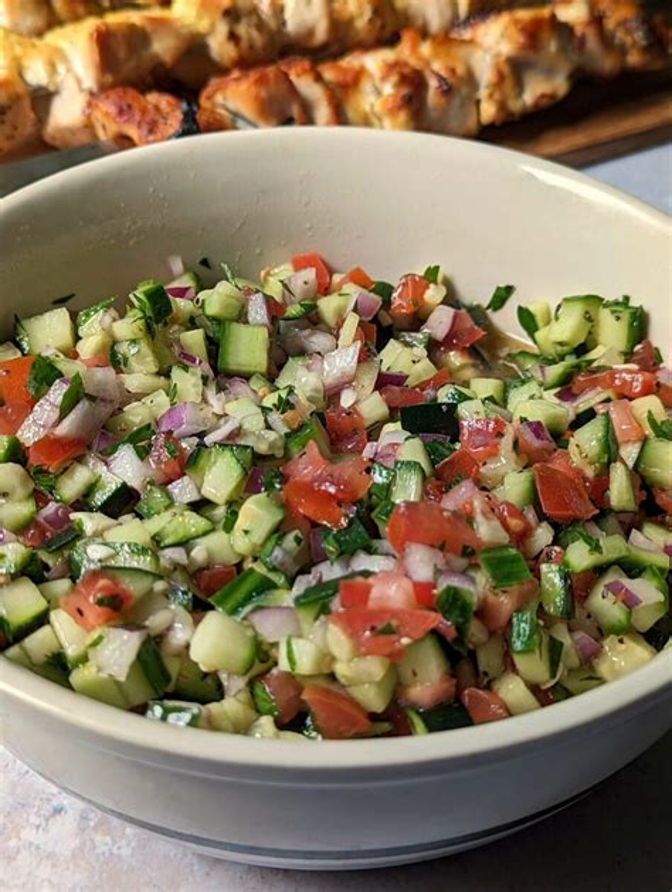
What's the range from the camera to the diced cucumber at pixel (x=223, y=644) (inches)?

15.3

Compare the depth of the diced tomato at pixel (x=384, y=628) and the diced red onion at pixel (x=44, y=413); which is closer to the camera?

diced tomato

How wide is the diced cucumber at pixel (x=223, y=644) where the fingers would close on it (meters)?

0.015

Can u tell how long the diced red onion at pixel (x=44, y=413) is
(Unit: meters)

0.021

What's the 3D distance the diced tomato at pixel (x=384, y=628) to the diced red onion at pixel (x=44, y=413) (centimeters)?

11.7

